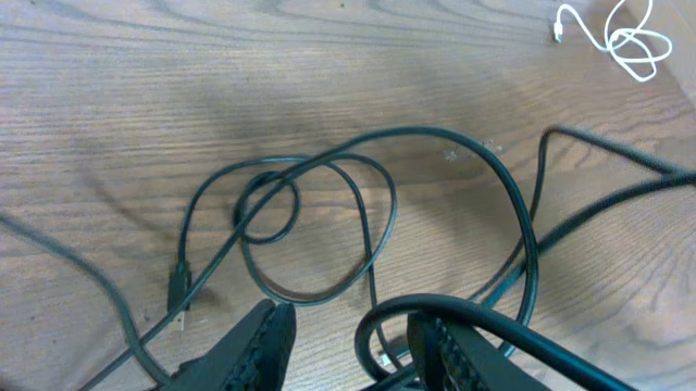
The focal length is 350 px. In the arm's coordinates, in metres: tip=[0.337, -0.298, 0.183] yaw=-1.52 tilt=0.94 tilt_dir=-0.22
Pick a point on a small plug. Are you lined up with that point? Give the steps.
Small plug: at (179, 278)
Where the gripper would land if lowered vertically: (260, 342)
Gap right in the picture: about -0.062 m
Gap up in the picture: about 0.041 m
Picture right, in the arm's axes = (cos(yaw), sin(yaw)) = (cos(-1.52), sin(-1.52)) = (0.051, -0.999)
Picture up, in the arm's axes = (-sin(yaw), cos(yaw)) = (0.999, 0.051)
Move = gap right * picture right + gap up * picture up = -0.062 * (0.051, -0.999) + 0.041 * (0.999, 0.051) = (0.038, 0.064) m
New position = tip + move = (0.337, -0.298) + (0.038, 0.064) = (0.375, -0.234) m
Distance to move = sqrt(0.038^2 + 0.064^2) = 0.074 m
Lined up (within 0.02 m)? 0.074 >= 0.02, so no
